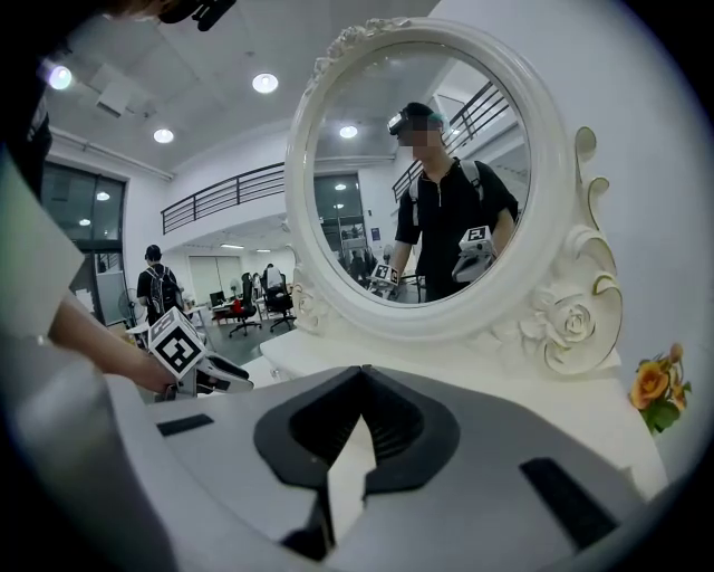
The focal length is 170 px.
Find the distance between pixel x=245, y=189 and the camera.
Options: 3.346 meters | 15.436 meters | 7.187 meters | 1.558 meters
3.346 meters
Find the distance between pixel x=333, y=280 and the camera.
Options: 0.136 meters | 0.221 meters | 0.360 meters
0.360 meters
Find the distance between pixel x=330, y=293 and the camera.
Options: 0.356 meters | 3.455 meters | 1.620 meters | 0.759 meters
0.356 meters
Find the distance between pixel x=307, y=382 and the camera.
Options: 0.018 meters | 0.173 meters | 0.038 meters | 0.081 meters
0.081 meters
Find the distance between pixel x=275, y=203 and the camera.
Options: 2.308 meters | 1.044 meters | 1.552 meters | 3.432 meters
3.432 meters
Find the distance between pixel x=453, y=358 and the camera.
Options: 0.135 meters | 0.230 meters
0.230 meters
